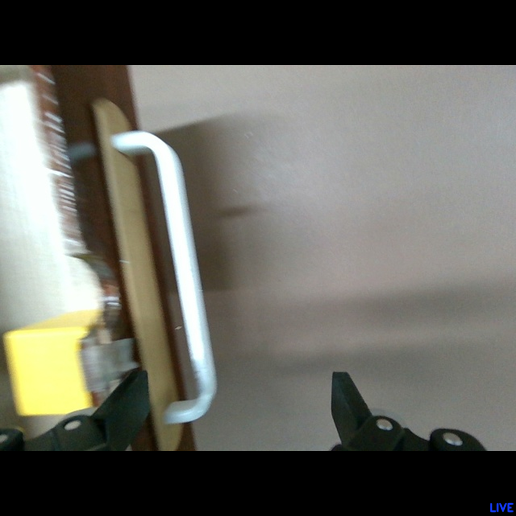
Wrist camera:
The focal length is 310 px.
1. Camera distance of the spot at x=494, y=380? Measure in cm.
around 28.7 cm
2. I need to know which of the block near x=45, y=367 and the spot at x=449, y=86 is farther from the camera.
the spot at x=449, y=86
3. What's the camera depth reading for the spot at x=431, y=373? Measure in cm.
around 29.7 cm
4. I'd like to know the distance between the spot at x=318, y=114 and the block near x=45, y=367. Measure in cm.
around 28.6 cm
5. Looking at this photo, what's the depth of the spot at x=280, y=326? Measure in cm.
around 31.8 cm
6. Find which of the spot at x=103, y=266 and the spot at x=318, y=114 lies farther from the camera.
the spot at x=318, y=114
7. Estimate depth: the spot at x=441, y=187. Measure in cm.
around 27.7 cm
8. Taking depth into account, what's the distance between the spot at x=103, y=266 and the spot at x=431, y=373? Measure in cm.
around 30.0 cm
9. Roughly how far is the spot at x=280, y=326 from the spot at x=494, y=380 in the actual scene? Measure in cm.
around 20.3 cm
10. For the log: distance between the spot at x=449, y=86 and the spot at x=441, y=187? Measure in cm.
around 8.6 cm
